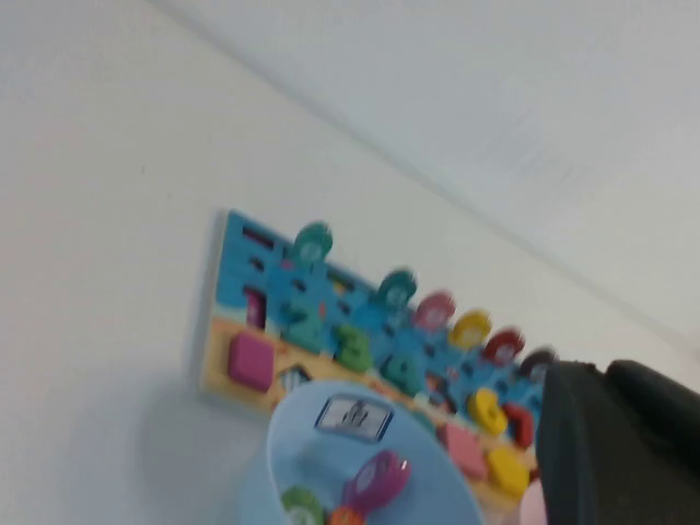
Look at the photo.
From where the camera is, is the light-blue bowl at <329, 461> the more distant one compared to point <521, 197>? Answer: No
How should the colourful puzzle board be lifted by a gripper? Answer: It should be grasped firmly by its edge and kept level so that the loose pieces do not fall off.
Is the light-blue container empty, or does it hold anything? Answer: The light-blue container is not empty, as it holds several small colourful objects.
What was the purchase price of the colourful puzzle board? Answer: Cannot be determined visually.
I'd like to know which is nearer the camera: point <347, 278> or point <440, 424>. Answer: Point <440, 424>.
